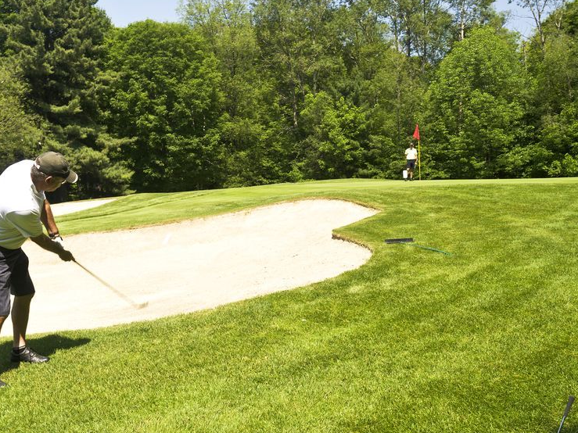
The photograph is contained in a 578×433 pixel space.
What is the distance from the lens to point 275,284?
921cm

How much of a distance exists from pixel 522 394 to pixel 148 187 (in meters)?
50.1

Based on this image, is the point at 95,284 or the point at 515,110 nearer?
the point at 95,284

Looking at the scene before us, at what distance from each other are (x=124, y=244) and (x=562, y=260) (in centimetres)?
1061

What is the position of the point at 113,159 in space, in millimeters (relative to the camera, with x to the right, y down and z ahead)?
(-16240, -5233, 48044)

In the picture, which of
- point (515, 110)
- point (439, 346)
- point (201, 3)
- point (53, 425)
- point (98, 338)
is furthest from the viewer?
point (201, 3)

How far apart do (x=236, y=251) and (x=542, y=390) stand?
9.04m

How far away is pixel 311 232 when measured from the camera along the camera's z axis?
13.5 m

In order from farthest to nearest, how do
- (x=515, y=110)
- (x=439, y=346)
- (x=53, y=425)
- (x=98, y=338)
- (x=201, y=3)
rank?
(x=201, y=3) → (x=515, y=110) → (x=98, y=338) → (x=439, y=346) → (x=53, y=425)

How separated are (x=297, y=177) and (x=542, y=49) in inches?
1007

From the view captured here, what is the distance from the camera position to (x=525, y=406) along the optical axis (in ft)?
14.6

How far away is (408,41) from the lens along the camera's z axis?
187 feet

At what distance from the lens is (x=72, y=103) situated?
1723 inches

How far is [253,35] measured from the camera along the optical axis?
55.4 m

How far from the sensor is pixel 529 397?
458 centimetres

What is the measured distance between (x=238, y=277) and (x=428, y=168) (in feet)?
130

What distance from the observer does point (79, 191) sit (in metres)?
47.7

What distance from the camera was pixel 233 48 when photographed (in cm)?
5490

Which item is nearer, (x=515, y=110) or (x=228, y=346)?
(x=228, y=346)

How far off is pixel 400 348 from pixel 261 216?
10.1 metres

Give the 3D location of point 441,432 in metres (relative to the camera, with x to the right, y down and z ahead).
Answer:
(1.15, 1.64, 4.12)

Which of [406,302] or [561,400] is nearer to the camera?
[561,400]

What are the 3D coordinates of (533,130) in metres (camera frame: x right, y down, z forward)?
(20.09, -7.06, 44.83)
